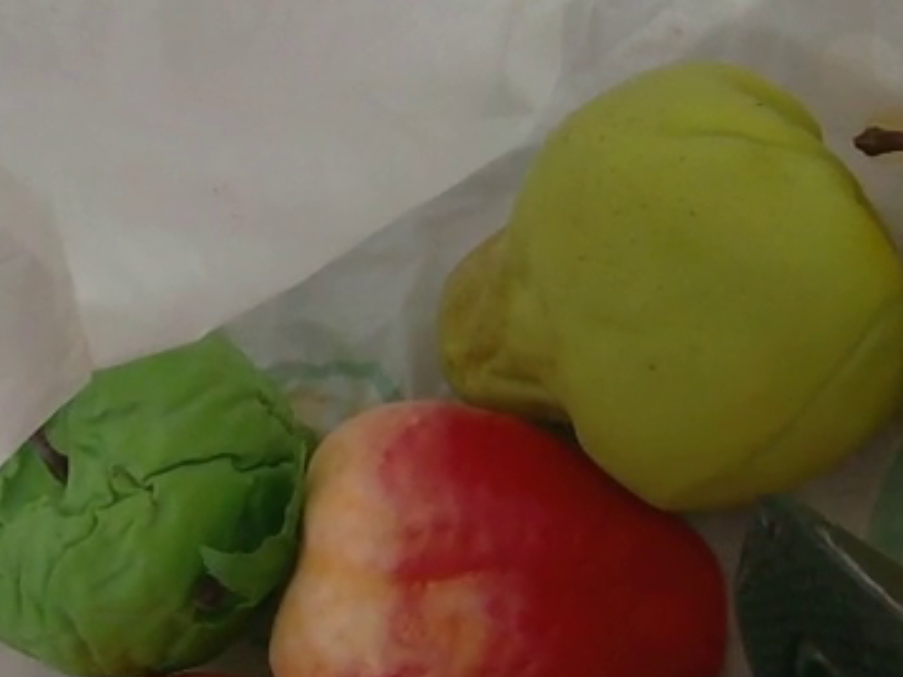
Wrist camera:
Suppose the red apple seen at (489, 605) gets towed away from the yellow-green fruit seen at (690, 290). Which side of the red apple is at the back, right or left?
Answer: Right
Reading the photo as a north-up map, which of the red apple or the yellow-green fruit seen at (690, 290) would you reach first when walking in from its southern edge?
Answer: The red apple
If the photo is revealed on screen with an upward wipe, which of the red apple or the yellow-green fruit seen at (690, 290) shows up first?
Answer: The red apple
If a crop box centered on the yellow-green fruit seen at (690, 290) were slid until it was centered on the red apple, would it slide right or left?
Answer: Left
